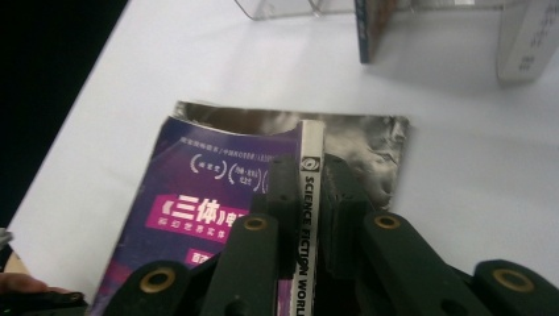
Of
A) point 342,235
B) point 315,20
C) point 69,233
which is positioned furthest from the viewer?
point 69,233

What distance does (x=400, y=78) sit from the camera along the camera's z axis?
186 mm

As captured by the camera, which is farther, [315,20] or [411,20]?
[315,20]

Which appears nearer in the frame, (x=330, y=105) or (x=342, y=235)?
(x=342, y=235)

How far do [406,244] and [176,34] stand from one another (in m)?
0.38

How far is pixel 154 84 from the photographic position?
34.1cm

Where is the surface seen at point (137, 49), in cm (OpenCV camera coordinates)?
(-19.7, -15.2, 39.6)

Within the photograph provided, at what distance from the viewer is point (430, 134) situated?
0.17 metres

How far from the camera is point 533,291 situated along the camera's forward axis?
5.1 cm

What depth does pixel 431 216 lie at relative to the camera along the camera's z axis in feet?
0.50

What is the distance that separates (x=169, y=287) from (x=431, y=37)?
20.5 centimetres

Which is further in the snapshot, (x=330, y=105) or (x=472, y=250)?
(x=330, y=105)

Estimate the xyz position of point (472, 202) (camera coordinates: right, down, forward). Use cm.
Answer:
(9.8, 2.2, 14.5)

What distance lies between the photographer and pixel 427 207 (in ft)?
0.51

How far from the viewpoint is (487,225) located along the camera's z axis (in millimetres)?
139

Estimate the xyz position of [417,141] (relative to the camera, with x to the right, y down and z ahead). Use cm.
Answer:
(8.1, -1.0, 16.8)

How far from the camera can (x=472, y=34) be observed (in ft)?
0.56

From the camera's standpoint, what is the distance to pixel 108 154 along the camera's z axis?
34.0 centimetres

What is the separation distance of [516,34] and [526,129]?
48 mm

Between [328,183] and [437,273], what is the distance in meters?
0.04

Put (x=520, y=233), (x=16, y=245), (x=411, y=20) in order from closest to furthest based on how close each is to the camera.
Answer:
(x=520, y=233) → (x=411, y=20) → (x=16, y=245)

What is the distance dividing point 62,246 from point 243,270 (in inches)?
14.52

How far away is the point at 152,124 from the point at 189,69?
0.07 meters
